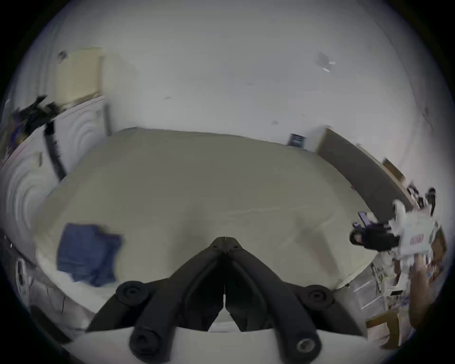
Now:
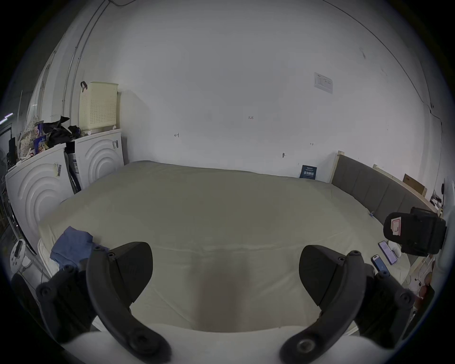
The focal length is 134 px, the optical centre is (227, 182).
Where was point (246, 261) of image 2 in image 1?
[258, 222]
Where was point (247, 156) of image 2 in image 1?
[239, 121]
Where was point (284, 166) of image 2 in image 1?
[275, 134]
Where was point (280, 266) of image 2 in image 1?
[286, 226]
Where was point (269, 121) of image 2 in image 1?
[265, 88]
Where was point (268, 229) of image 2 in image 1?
[270, 193]
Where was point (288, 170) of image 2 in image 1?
[278, 137]
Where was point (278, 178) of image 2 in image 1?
[269, 144]
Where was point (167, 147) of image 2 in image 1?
[155, 111]
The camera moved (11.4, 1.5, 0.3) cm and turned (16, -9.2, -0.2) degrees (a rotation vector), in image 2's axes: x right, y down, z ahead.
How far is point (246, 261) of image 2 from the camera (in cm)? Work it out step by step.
Same point in image 1: (258, 222)
Lens distortion: too large to triangulate
Depth ≈ 36.1 cm
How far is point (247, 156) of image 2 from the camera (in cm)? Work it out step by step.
Same point in image 1: (239, 121)
Lens distortion: too large to triangulate
Depth ≈ 114.2 cm
